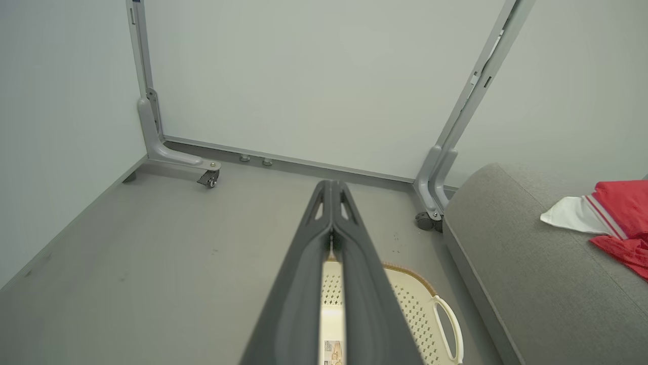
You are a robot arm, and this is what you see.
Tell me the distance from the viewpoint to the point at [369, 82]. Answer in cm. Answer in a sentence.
In this image, the depth of the point at [369, 82] is roughly 76.0 centimetres.
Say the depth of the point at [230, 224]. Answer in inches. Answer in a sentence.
The z-distance from the camera to the point at [230, 224] is 27.4 inches.
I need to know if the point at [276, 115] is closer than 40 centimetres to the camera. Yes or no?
no
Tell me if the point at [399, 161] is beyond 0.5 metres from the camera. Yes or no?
yes
